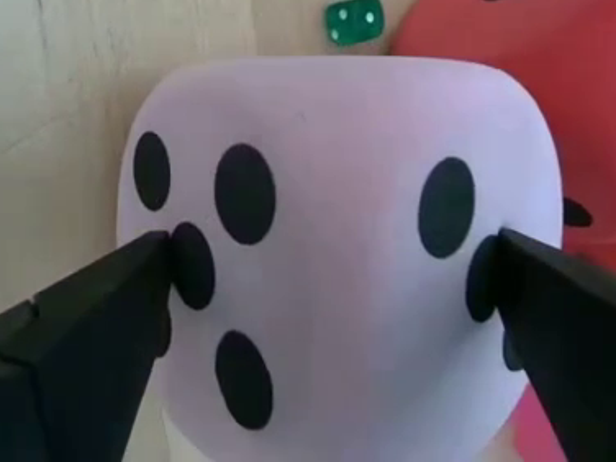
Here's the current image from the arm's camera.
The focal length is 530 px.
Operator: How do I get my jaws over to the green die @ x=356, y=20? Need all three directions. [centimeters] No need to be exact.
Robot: 1 to the right, 4 up, 8 forward
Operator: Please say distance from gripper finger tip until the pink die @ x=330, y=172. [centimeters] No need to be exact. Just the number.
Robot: 3
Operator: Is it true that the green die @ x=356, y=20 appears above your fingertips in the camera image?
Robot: yes
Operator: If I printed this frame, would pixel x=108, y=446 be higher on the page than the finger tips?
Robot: no
